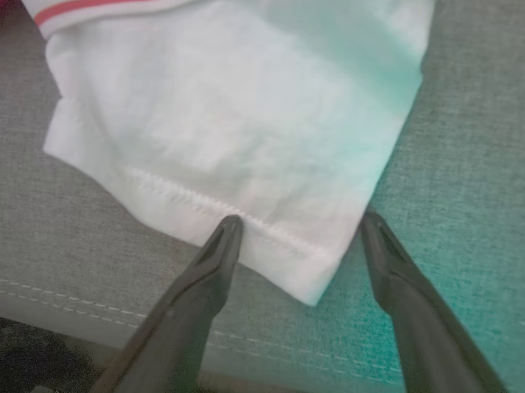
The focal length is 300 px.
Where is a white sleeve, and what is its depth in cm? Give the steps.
Pixel: (234, 96)
Edges: (105, 11), (395, 145)
Apparent size = √((395 - 105)² + (145 - 11)²) = 319 px
Actual size ≈ 10.9 cm
Distance from the camera = focal length × actual size / apparent size = 300 × 10.9 / 319 = 10.3 cm
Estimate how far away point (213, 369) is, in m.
0.110
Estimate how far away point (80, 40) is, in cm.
10.2
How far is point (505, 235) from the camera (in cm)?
9.2
